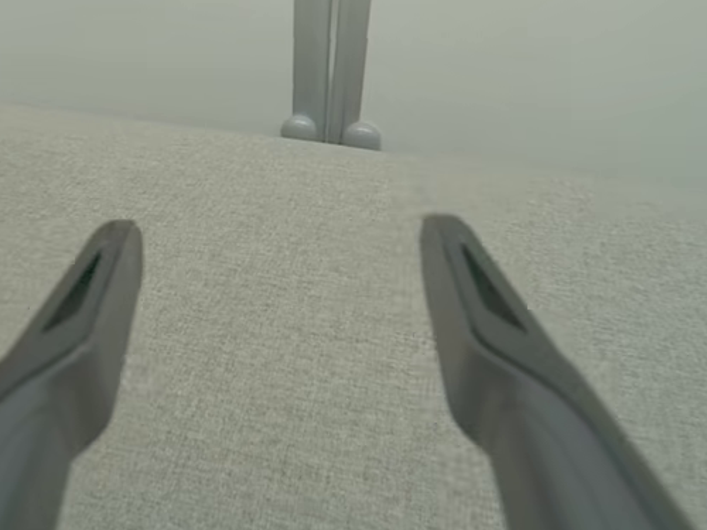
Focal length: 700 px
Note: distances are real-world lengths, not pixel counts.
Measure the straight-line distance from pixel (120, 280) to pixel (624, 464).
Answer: 6.4 cm.
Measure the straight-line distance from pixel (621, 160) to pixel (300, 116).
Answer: 32.5 cm.
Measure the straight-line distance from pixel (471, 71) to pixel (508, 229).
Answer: 35.9 cm.
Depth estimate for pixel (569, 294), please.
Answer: 33.5 cm.
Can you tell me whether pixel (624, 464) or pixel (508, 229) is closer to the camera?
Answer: Pixel (624, 464).
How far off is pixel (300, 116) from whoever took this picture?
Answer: 74.9 cm.
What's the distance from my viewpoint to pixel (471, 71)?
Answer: 69.0 cm.
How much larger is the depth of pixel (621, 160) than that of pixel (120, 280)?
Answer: 62.7 cm.
